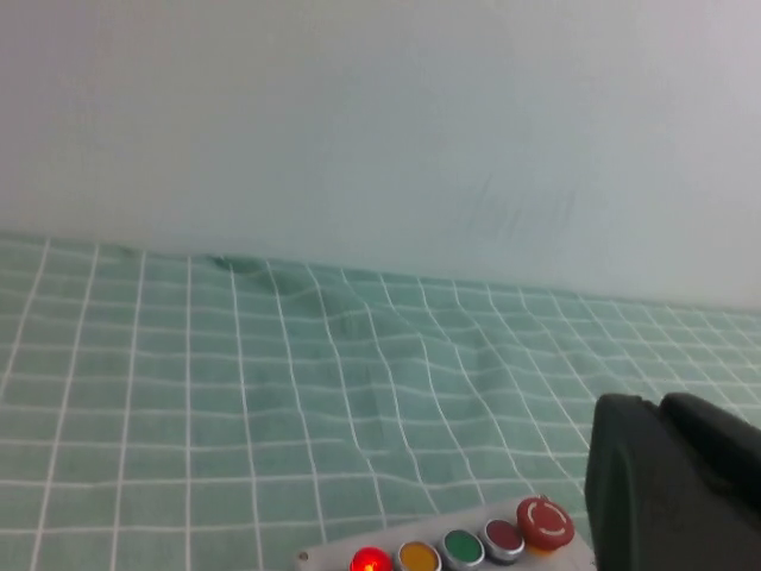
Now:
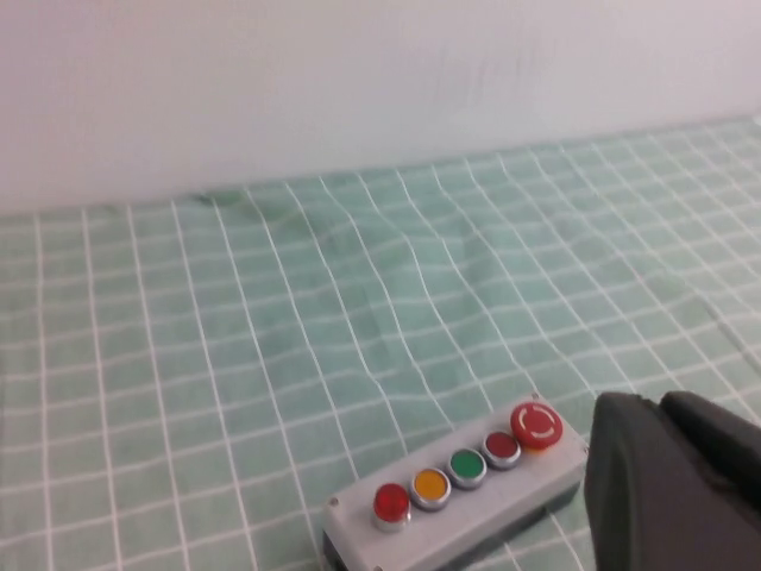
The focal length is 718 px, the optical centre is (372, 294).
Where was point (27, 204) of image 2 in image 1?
[41, 220]
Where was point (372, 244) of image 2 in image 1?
[383, 333]
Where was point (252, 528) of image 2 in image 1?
out of view
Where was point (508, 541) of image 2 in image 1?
out of view
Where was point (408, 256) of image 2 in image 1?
[419, 349]
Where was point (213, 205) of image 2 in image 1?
[229, 269]
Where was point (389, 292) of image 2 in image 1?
[394, 377]
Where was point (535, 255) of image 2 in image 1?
[548, 379]
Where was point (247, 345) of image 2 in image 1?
[234, 395]
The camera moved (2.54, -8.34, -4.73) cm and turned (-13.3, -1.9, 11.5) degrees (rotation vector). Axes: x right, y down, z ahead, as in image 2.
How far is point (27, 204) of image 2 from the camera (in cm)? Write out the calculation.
Same point in image 1: (41, 220)
Lens distortion: small
With the camera's turn undone = (41, 220) rotated by (13.3, 1.9, -11.5) degrees = (31, 117)
Parallax in y = 117 − 204 = -87 px
Pixels from centre = 117 − 294 = -177 px
Depth = (focal length × move down − pixels from centre × move ahead) / parallax = (718 × (-8.34) − (-177) × (-4.73)) / (-87) = (-5988.12 − 837.21) / (-87) = -6825.33 / (-87) = 78.5 cm
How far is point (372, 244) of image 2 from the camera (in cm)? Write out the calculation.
Same point in image 1: (383, 333)
Lens distortion: small
With the camera's turn undone = (383, 333) rotated by (13.3, 1.9, -11.5) degrees = (398, 161)
Parallax in y = 161 − 244 = -83 px
Pixels from centre = 161 − 294 = -133 px
Depth = (focal length × move down − pixels from centre × move ahead) / parallax = (718 × (-8.34) − (-133) × (-4.73)) / (-83) = (-5988.12 − 629.09) / (-83) = -6617.21 / (-83) = 79.7 cm
